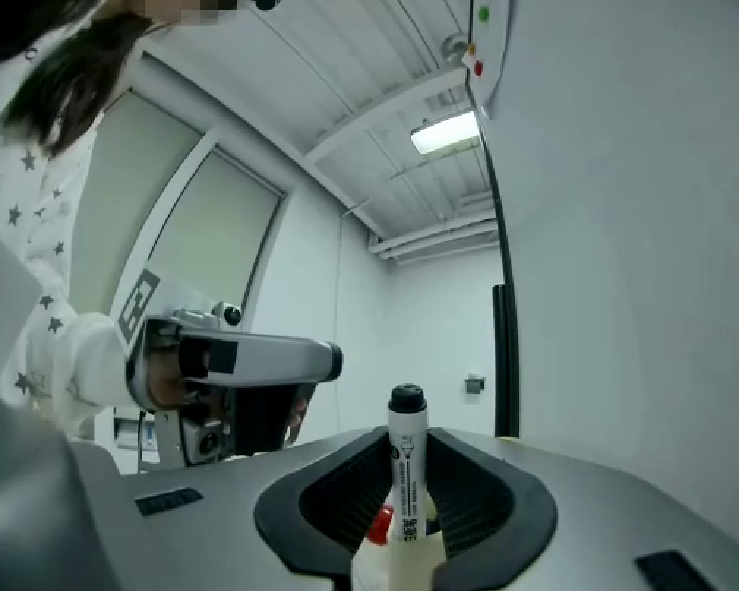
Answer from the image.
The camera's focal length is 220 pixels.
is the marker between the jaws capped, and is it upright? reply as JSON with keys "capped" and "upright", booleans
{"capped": true, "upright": true}
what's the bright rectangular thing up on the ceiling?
It's a ceiling light that's switched on.
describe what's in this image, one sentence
A wrist-camera view tilted up at a white room with an exposed ceiling, with black gripper jaws around a white marker, a person in a star-patterned top holding a handheld device on the left, and a large white panel on the right.
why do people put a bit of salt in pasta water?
It seasons the pasta as it cooks.
How far from the camera would you say the point at (369, 294) is? Round it. Reply in plain English.
Approximately 9 feet.
depth from camera for the point at (378, 340)
Round it. Reply in plain English.
Depth: 9 feet.
